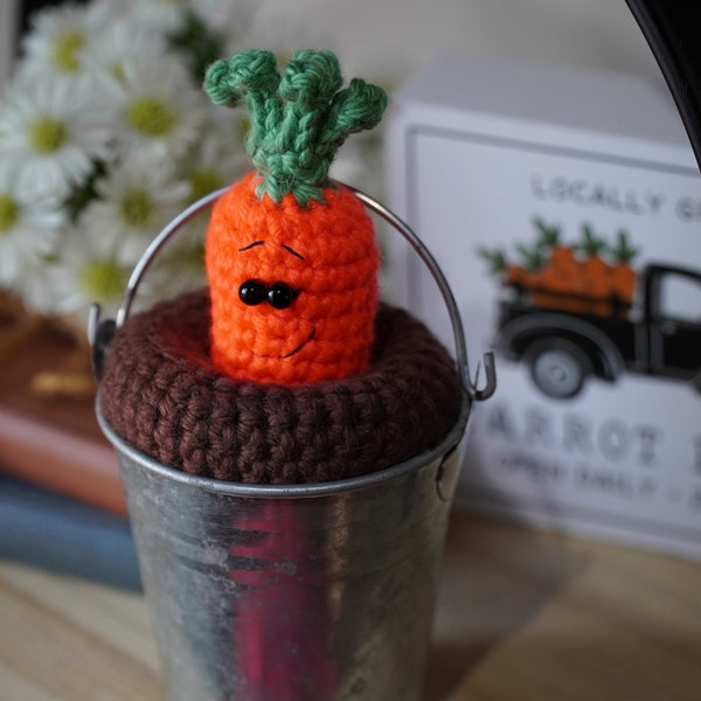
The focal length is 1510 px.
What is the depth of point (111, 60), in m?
0.41
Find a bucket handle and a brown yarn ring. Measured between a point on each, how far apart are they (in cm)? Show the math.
Bucket handle: at (372, 205), depth: about 31.4 cm
Brown yarn ring: at (272, 414), depth: about 29.4 cm
Offset across the image: about 4.7 cm
Depth offset = 31.4 - 29.4 = 2.0 cm
Total distance = sqrt(offset across the image^2 + depth offset^2) = sqrt(4.7^2 + 2.0^2) = 5.1 cm
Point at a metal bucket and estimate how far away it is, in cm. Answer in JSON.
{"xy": [293, 559], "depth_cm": 30.8}
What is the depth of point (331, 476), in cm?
29.7
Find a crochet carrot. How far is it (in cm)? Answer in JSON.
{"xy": [291, 226], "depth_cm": 29.8}
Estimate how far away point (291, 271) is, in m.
0.30
